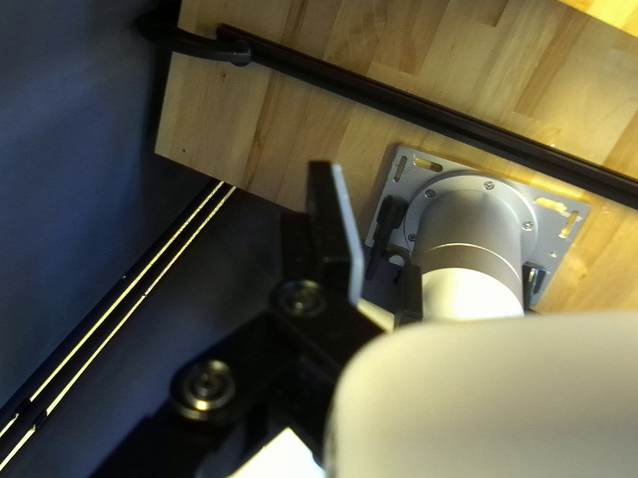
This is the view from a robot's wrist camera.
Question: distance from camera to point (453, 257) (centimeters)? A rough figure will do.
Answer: Approximately 50 cm.

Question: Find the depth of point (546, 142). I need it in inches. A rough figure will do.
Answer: It's 23 in away.

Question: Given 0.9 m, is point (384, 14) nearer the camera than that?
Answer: yes

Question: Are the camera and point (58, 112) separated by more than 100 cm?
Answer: no

